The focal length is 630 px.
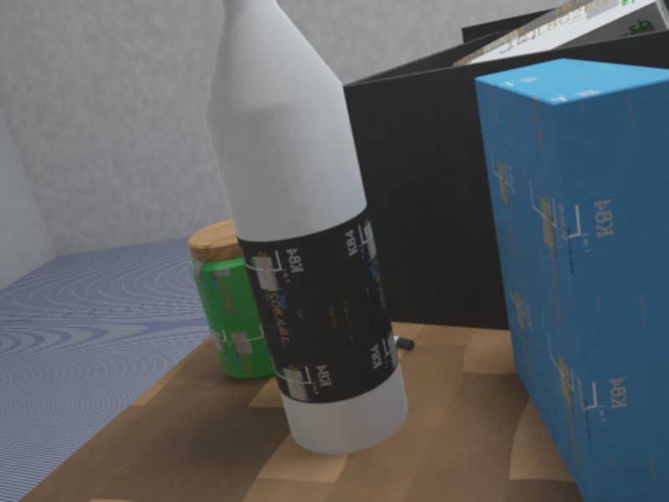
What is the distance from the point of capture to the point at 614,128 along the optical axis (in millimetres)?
256

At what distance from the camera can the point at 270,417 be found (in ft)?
1.58

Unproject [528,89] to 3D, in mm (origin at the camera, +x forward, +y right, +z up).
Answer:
(302, 94, 78)

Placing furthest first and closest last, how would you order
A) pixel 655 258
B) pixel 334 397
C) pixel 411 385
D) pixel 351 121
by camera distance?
pixel 351 121 → pixel 411 385 → pixel 334 397 → pixel 655 258

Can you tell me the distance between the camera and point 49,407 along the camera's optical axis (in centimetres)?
234.2

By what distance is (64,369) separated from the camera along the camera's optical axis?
8.656 feet

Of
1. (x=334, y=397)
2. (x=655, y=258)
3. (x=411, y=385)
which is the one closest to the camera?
(x=655, y=258)

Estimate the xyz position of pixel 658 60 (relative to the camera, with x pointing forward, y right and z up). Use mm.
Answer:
(396, 205, 120)

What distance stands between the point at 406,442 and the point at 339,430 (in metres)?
0.05

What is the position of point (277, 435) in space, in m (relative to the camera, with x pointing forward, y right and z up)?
(0.458, -0.042, -0.135)

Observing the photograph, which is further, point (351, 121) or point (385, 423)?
point (351, 121)

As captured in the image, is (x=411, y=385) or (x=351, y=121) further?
(x=351, y=121)

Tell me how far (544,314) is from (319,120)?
0.17 metres

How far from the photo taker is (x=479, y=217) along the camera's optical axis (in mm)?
503

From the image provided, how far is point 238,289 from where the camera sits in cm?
50.9

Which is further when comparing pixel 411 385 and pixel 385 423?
pixel 411 385

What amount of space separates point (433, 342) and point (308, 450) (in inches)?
6.22

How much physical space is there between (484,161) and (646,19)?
0.598 feet

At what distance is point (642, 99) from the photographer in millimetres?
252

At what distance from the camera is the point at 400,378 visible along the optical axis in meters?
0.44

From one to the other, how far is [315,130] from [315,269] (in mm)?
83

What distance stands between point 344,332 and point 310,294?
0.03 meters

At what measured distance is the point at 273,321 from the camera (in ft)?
1.32
